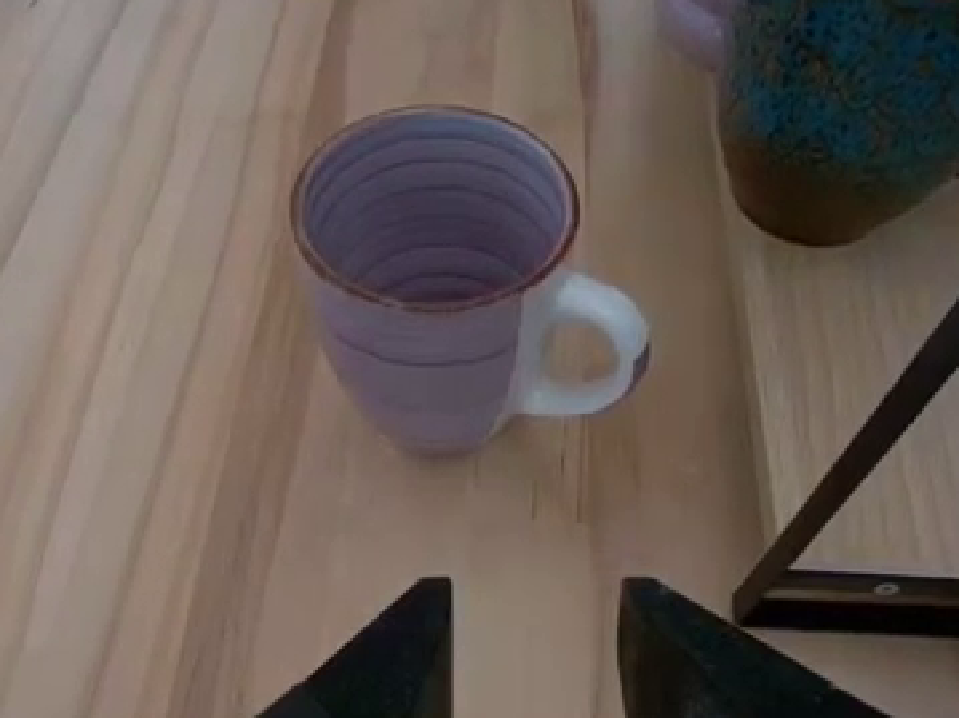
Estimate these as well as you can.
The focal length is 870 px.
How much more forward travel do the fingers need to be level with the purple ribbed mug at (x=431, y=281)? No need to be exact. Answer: ~0.22 m
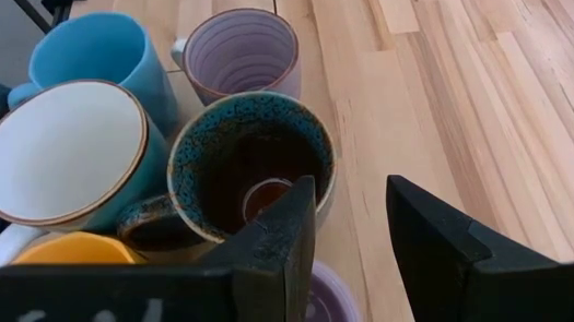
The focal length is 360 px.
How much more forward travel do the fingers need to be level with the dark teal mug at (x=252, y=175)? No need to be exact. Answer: ~0.17 m
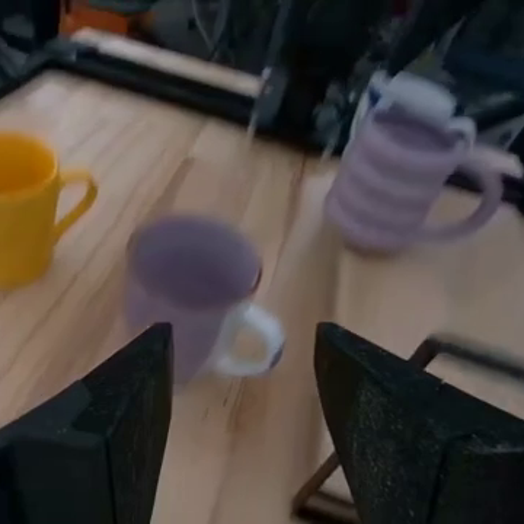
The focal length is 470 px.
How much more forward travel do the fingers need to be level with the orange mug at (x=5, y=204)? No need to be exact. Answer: ~0.21 m
